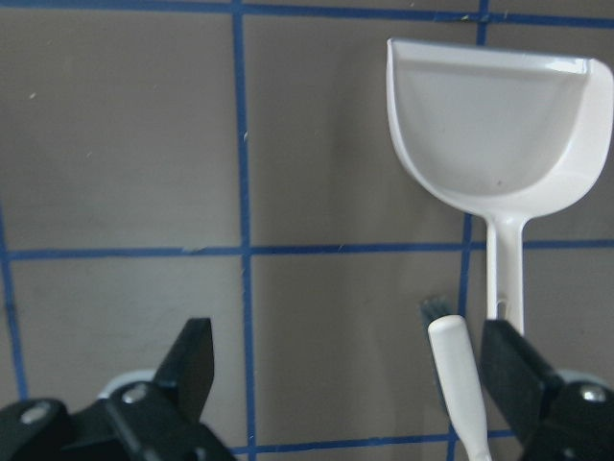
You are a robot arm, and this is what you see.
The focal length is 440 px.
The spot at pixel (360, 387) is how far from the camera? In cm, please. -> 48.4
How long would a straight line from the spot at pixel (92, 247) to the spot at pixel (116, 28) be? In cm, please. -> 20.8
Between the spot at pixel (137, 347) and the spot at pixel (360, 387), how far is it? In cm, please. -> 23.9
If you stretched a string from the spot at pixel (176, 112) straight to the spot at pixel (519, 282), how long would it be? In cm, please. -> 37.5
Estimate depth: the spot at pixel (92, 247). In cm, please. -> 43.5
